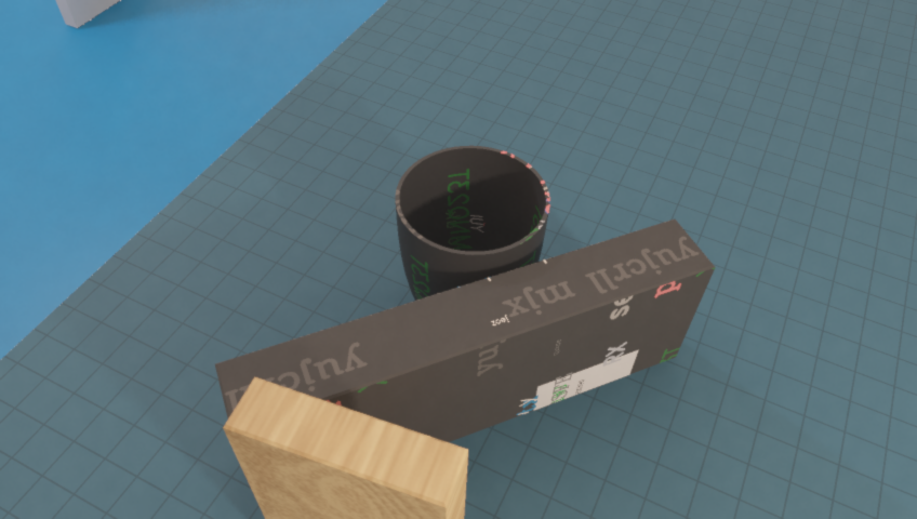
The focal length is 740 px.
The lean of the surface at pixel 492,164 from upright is 0°.
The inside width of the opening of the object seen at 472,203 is 58mm.
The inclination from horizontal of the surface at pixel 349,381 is 0°.
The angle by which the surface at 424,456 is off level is 0°.
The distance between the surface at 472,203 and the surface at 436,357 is 103mm.
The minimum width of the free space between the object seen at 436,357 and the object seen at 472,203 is 5mm.
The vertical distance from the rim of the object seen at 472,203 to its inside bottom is 64mm.
